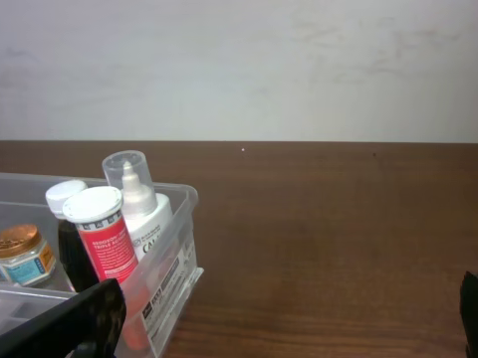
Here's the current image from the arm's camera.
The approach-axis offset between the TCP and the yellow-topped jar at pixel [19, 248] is 17.3 centimetres.
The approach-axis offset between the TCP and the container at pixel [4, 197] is 21.7 centimetres.
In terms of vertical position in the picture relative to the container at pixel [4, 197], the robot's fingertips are further down.
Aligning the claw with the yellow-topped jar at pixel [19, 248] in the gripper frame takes 24.5 centimetres left and 11.4 centimetres down.
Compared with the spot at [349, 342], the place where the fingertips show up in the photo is higher.
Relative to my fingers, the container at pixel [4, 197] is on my left.
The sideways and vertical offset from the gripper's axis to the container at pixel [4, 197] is 28.4 centimetres left and 8.4 centimetres down.
